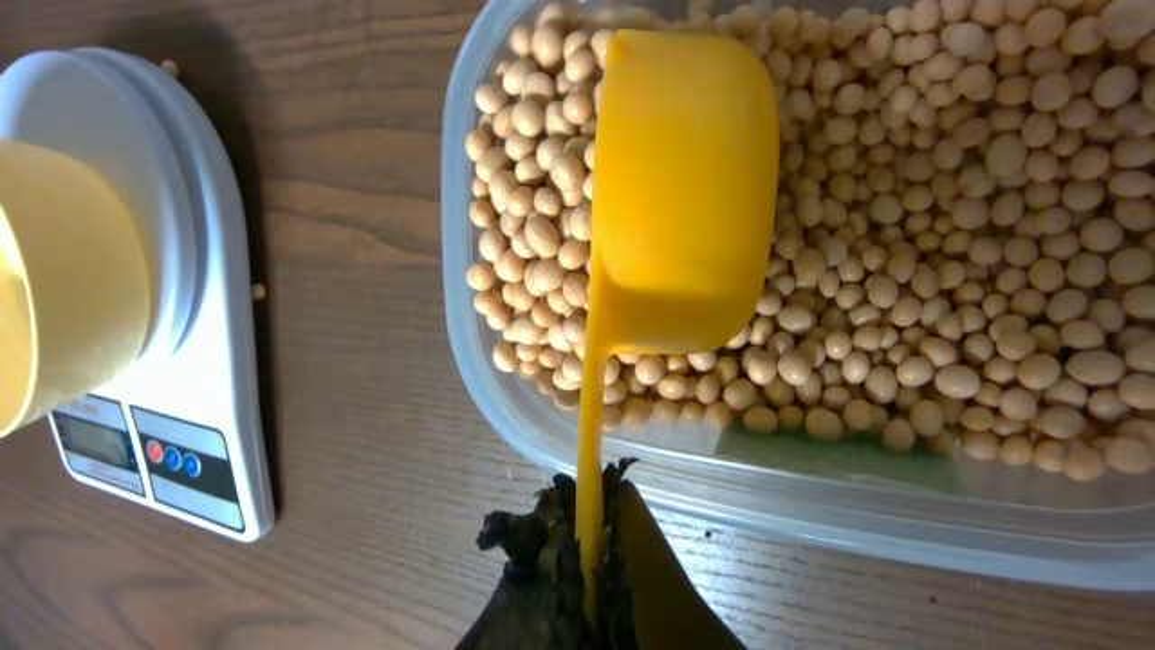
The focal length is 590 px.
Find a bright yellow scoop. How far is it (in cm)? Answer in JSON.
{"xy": [688, 116], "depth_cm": 9.2}
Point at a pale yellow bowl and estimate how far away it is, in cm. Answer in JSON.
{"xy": [74, 269], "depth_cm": 20.0}
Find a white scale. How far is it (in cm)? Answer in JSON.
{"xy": [157, 439], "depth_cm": 28.1}
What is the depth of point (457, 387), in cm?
23.1
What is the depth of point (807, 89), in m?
0.126
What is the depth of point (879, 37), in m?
0.120
